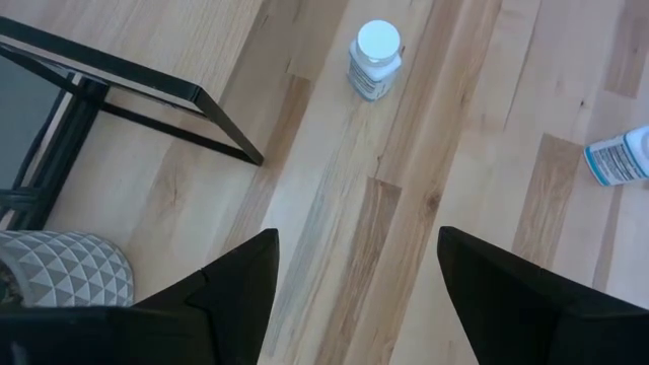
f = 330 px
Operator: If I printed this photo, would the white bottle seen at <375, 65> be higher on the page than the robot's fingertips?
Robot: yes
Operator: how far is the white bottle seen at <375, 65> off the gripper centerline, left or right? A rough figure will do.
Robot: right 3 centimetres
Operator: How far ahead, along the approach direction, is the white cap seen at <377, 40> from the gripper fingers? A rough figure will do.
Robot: 23 centimetres
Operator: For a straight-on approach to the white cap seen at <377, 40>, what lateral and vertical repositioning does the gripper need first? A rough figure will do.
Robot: right 3 centimetres and up 8 centimetres
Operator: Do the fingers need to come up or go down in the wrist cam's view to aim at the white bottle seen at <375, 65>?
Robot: up
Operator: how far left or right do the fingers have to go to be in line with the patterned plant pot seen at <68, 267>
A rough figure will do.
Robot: left 22 centimetres
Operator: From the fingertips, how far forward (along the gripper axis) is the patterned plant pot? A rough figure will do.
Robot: 13 centimetres
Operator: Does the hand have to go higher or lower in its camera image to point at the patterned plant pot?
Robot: down
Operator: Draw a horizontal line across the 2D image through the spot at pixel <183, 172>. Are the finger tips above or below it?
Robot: below
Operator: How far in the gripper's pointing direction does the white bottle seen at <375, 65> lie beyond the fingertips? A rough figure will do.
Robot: 23 centimetres
